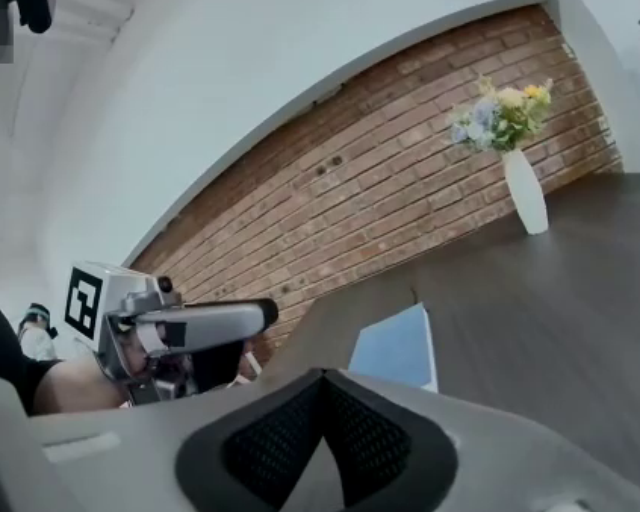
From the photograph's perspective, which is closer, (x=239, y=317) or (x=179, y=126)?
(x=239, y=317)

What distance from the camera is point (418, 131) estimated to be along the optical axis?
2.202 feet

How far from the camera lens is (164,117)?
819 mm

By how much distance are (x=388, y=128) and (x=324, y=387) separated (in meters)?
0.81

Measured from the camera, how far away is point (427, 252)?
74.8 cm

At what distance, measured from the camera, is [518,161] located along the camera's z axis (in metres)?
0.40

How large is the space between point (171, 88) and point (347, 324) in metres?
1.18

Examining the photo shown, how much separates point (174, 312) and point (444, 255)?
688mm

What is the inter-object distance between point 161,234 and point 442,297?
139.2 cm

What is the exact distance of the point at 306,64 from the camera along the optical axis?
0.60 m

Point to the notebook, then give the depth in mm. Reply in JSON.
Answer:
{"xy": [395, 344], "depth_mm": 356}

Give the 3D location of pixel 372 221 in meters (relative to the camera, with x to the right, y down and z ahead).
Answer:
(0.188, -0.122, 0.796)

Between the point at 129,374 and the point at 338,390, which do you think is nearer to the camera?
the point at 338,390

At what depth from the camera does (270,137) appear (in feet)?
2.73

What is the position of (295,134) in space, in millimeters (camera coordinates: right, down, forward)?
(-91, -458, 801)

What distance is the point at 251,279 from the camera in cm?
103.1

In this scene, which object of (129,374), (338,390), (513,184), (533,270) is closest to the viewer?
(338,390)

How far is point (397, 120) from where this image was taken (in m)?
0.68
